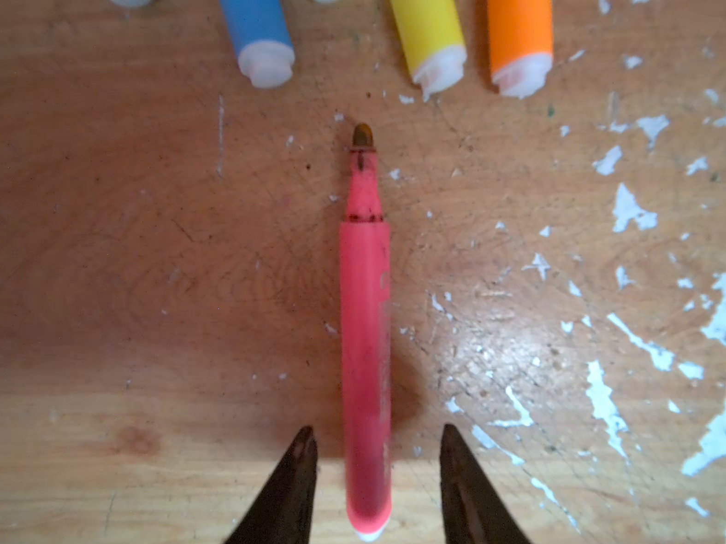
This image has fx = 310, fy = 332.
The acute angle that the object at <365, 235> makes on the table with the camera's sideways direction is 89°.
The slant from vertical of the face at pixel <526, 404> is 90°.
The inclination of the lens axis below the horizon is 79°.
